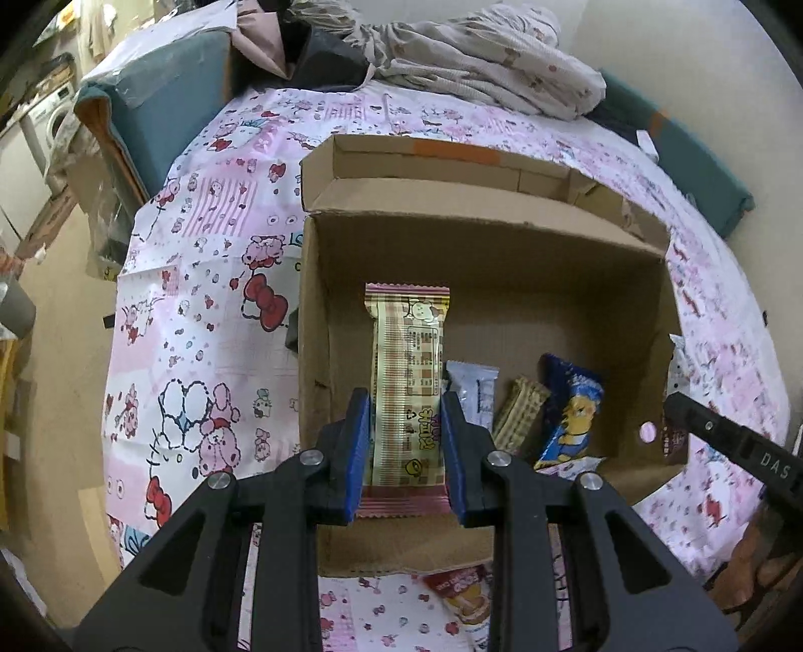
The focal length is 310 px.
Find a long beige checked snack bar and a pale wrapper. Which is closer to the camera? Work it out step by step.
Long beige checked snack bar: pixel (408, 351), depth: about 12.3 cm
Pale wrapper: pixel (475, 386), depth: about 23.0 cm
Comparison: 12.3 < 23.0
Closer: long beige checked snack bar
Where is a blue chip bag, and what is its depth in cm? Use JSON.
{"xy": [569, 411], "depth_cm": 21.4}
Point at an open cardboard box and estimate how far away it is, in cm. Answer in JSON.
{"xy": [502, 235], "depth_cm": 17.5}
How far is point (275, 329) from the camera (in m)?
0.260
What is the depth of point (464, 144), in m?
0.293
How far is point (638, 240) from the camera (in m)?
0.201
